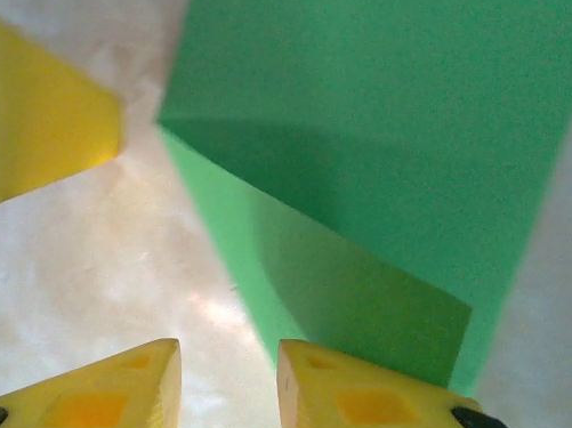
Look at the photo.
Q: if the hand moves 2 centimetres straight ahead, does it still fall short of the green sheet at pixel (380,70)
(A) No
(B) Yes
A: B
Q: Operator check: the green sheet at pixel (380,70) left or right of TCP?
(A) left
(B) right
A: B
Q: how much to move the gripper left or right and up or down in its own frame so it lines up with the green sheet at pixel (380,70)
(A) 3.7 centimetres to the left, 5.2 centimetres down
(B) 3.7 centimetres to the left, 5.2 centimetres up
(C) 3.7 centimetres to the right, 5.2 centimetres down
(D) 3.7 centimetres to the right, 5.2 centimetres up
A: D
